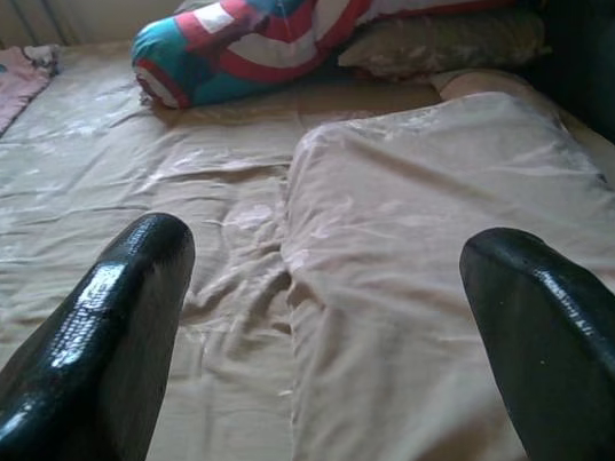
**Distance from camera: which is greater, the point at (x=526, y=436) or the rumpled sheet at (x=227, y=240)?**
The rumpled sheet at (x=227, y=240)

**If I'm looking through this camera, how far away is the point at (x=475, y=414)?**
12.3 inches

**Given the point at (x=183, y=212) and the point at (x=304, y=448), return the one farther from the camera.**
The point at (x=183, y=212)

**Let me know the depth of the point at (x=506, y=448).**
11.7 inches

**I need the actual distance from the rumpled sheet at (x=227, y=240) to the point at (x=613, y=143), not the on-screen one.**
25.3 inches

